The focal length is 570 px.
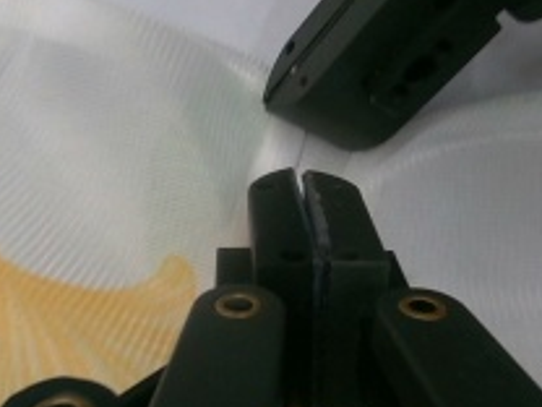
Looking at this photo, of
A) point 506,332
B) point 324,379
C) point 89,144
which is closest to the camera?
point 324,379

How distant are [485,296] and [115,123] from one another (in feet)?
0.283

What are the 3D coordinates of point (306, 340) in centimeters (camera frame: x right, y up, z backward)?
(0.5, -1.9, -7.8)

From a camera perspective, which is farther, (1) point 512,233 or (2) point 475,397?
(1) point 512,233

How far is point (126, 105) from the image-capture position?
0.130 meters

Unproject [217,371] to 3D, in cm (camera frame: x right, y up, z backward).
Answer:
(-0.6, -1.8, -6.0)

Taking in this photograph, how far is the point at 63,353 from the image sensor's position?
0.354ft

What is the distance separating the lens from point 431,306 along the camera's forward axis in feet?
0.233

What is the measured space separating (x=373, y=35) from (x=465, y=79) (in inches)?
1.64

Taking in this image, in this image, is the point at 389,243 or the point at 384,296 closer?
the point at 384,296

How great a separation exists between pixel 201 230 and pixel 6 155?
4.9 centimetres

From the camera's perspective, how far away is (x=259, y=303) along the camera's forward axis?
69 mm

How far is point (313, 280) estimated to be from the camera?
0.075 metres

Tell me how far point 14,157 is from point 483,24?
9.9cm

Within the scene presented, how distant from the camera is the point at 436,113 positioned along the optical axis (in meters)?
0.127

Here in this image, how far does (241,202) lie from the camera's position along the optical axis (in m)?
0.117

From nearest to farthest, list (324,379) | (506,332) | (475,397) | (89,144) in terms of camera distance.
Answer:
(475,397), (324,379), (506,332), (89,144)

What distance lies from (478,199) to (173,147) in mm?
65

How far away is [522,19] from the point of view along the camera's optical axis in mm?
91

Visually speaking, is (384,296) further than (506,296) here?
No

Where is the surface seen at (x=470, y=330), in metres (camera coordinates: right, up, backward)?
(0.024, -0.015, -0.067)

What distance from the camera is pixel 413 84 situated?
0.333 ft

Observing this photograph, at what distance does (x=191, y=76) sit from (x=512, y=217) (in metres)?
0.076
